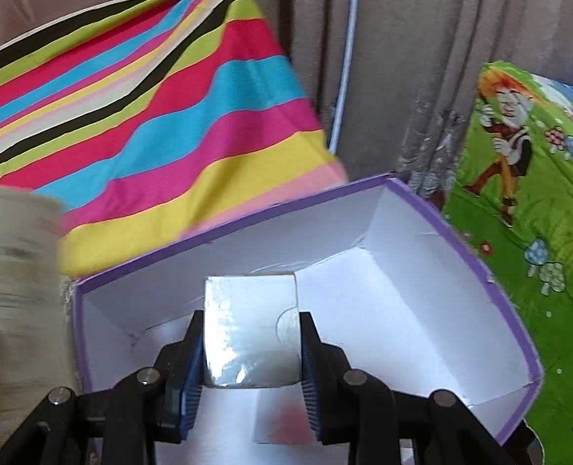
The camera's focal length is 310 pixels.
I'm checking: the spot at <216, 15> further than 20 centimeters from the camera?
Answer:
Yes.
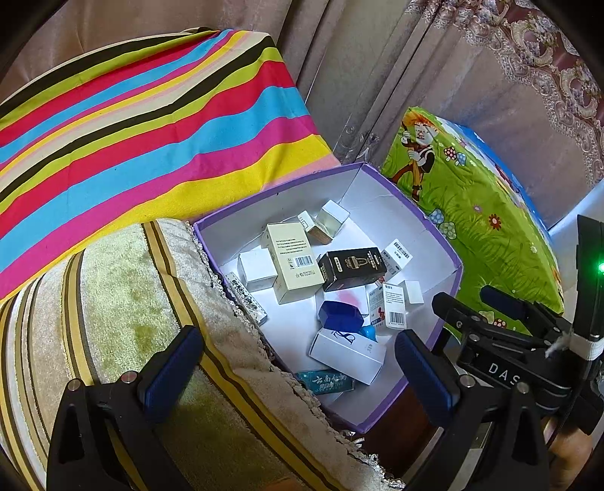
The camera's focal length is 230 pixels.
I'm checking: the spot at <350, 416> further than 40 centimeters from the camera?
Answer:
No.
